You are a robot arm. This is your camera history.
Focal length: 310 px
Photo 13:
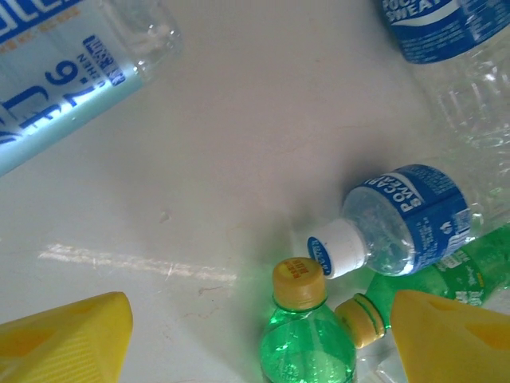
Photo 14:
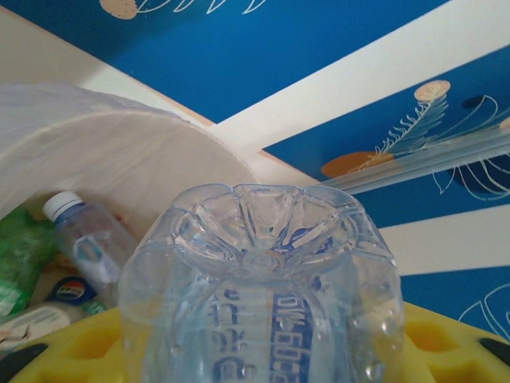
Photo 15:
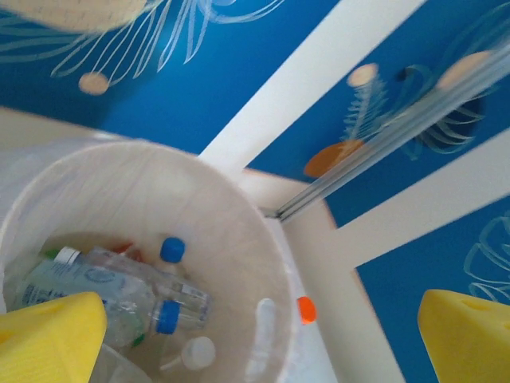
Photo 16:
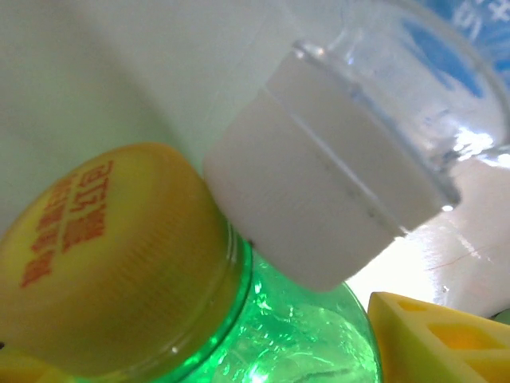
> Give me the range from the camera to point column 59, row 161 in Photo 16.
Depth: 6.7 cm.
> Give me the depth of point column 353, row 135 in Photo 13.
Its depth is about 21.1 cm.
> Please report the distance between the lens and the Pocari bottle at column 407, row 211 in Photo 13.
I'd say 17.5 cm.
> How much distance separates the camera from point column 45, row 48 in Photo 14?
Somewhere near 36.3 cm.
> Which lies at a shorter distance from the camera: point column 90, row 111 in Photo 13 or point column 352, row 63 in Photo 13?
Point column 90, row 111 in Photo 13, by the look of it.
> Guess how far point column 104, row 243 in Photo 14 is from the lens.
Around 30.6 cm.
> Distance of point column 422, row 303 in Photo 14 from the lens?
Around 64.2 cm.
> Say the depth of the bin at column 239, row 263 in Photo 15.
It's roughly 38.9 cm from the lens.
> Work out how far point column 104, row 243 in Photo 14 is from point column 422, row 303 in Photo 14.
The distance is about 62.3 cm.
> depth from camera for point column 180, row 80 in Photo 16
6.5 cm.
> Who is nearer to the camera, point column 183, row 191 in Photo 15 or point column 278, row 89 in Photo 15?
Point column 183, row 191 in Photo 15 is closer to the camera.
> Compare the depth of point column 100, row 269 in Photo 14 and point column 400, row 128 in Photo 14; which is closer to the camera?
point column 100, row 269 in Photo 14
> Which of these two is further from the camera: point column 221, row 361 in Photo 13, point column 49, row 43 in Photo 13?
Farther: point column 221, row 361 in Photo 13
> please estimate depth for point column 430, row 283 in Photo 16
It's 15.8 cm away.
